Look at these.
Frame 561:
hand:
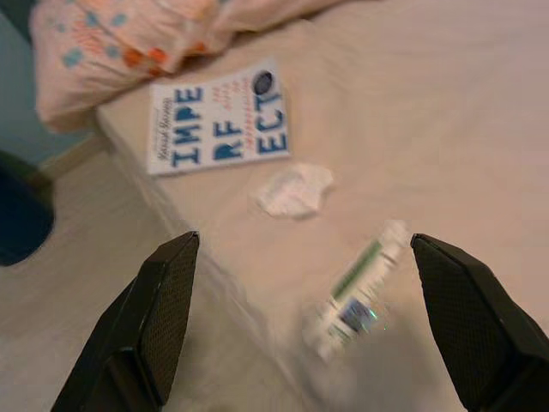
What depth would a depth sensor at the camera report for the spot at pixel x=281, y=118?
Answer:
The camera's distance to the spot at pixel x=281, y=118 comes out to 0.437 metres.
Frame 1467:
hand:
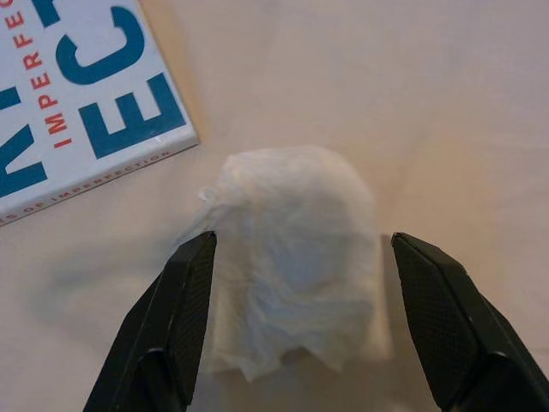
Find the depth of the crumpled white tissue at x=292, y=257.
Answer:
The camera sees the crumpled white tissue at x=292, y=257 at a depth of 0.099 metres.
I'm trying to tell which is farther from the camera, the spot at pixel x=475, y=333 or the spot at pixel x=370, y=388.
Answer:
Out of the spot at pixel x=475, y=333 and the spot at pixel x=370, y=388, the one further from the camera is the spot at pixel x=370, y=388.
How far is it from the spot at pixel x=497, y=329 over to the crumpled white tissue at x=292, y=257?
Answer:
The spot at pixel x=497, y=329 and the crumpled white tissue at x=292, y=257 sit about 0.051 metres from each other.
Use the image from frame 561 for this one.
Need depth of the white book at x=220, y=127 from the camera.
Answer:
From the lens, the white book at x=220, y=127 is about 0.457 metres away.
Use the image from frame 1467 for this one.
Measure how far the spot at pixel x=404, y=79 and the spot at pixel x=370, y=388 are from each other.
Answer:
The spot at pixel x=404, y=79 and the spot at pixel x=370, y=388 sit about 0.108 metres from each other.
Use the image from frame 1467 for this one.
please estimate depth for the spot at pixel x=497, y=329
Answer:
The spot at pixel x=497, y=329 lies at roughly 0.072 metres from the camera.
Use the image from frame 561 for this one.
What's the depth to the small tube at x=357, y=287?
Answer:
The image puts the small tube at x=357, y=287 at a depth of 0.302 metres.
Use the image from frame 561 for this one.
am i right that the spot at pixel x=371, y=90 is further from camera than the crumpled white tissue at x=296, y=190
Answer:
Yes.
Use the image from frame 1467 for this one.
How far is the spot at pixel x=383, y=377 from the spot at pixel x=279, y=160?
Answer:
From the spot at pixel x=383, y=377 to the spot at pixel x=279, y=160 it is 0.070 metres.
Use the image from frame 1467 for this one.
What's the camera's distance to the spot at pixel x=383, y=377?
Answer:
The estimated depth of the spot at pixel x=383, y=377 from the camera is 0.095 metres.
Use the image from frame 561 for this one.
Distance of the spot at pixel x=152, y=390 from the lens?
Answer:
By my estimate, the spot at pixel x=152, y=390 is 0.072 metres from the camera.
